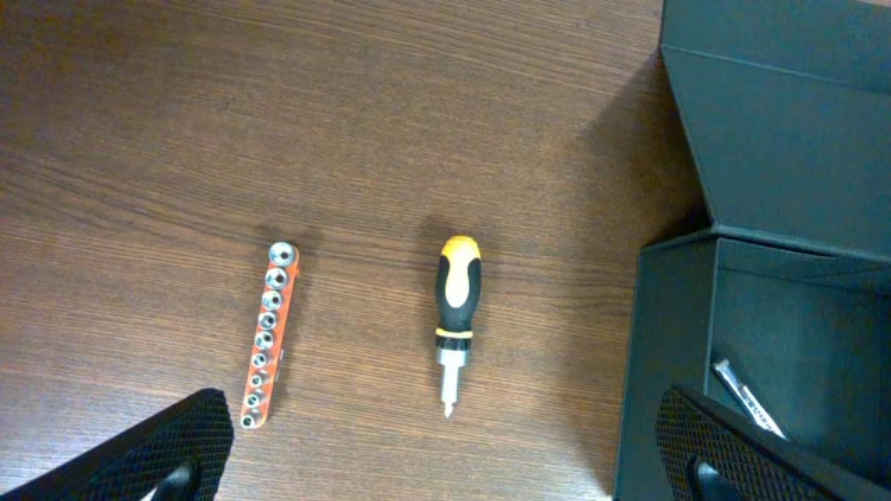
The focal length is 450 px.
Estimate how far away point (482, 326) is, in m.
0.32
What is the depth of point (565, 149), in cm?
34.2
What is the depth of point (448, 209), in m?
0.33
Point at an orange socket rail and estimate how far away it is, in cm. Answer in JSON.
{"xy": [283, 270], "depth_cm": 29.3}
